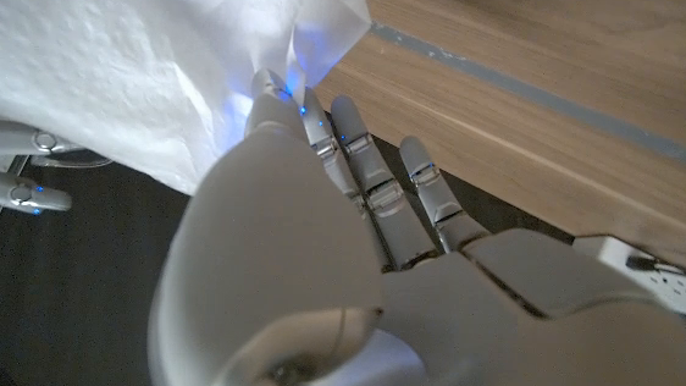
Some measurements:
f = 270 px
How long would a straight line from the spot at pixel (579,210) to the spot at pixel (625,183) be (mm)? 105 millimetres
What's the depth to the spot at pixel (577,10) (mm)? 197 millimetres
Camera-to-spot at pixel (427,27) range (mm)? 271 millimetres
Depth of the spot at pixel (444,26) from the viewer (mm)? 260 millimetres
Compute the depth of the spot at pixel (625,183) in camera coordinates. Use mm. 315 millimetres
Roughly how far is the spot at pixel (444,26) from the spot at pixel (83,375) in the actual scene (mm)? 881 millimetres
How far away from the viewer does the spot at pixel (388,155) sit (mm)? 548 millimetres
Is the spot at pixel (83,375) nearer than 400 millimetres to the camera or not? no
